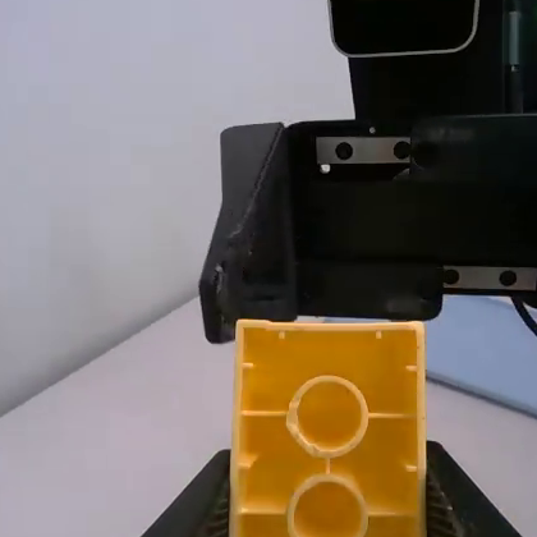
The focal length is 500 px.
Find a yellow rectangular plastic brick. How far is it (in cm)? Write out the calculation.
Location: (327, 508)
Edges: (232, 457), (425, 457)
Size in pixels = 425 − 232 = 193 px
True size ≈ 3.2 cm
Depth = focal length × true size / size in pixels = 500 × 3.2 / 193 = 8.3 cm
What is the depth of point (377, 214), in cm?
16.8
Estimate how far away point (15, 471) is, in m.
0.40
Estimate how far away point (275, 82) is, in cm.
76.5
